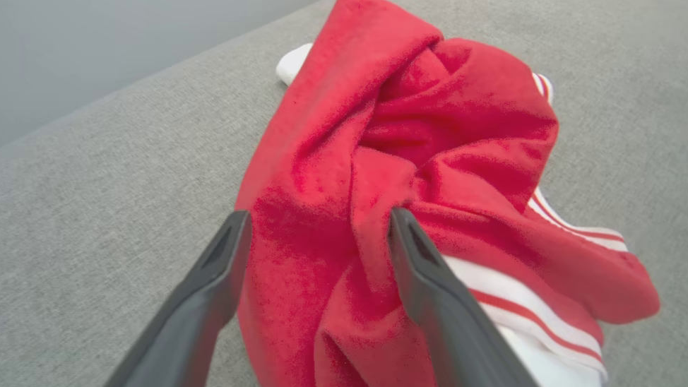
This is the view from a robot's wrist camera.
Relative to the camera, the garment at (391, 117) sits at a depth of 0.162m.
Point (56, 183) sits 0.186m from the camera.
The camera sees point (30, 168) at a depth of 0.191m.
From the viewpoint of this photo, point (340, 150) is 0.135m away.
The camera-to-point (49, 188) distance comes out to 0.183m.
